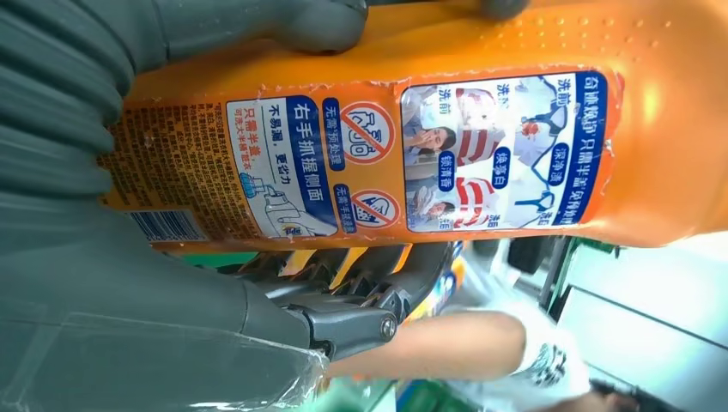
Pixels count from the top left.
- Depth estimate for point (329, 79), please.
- 9.6 cm
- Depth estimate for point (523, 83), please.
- 9.1 cm
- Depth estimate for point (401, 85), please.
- 9.3 cm
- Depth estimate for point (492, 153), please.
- 9.8 cm
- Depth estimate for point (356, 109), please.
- 9.6 cm
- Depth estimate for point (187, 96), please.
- 10.2 cm
